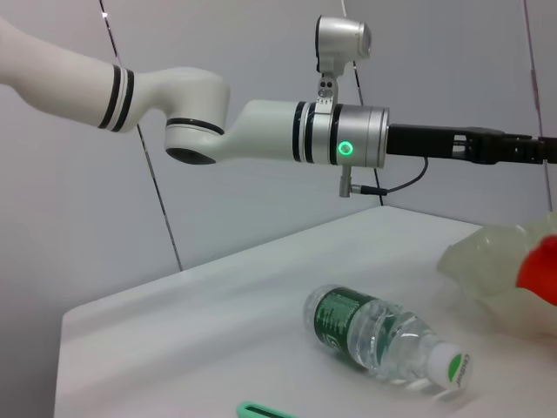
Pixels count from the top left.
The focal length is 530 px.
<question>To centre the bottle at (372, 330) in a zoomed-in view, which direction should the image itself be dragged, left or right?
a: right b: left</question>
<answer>b</answer>
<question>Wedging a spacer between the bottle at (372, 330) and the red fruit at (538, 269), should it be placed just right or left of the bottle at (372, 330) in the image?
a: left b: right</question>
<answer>b</answer>
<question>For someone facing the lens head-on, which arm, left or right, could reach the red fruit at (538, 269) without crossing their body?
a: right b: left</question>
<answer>b</answer>
